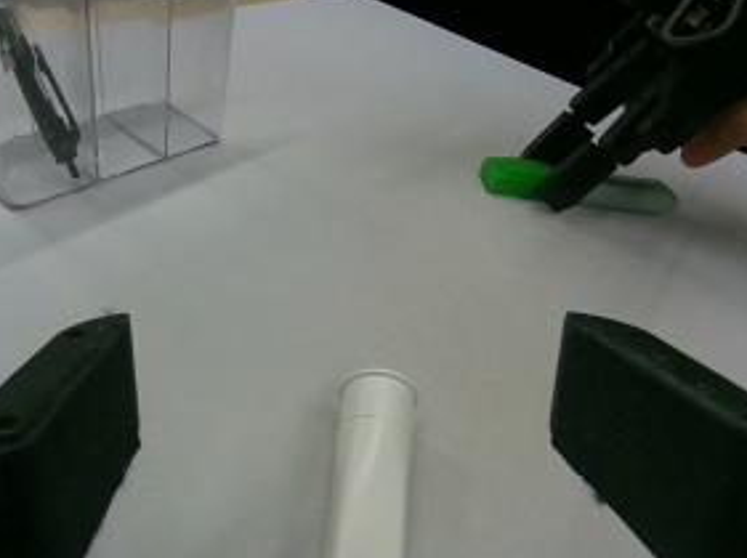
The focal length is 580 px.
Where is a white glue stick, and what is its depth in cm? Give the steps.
Position in the image: (365, 506)
Endpoints: (331, 495), (408, 500)
Apparent size = √((408 - 331)² + (500 - 495)²) = 77 px
Actual size ≈ 2.2 cm
Distance from the camera = focal length · actual size / apparent size = 580 · 2.2 / 77 = 16.6 cm
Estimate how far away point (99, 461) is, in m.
0.081
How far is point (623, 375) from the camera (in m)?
0.083
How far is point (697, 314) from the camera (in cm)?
28.7
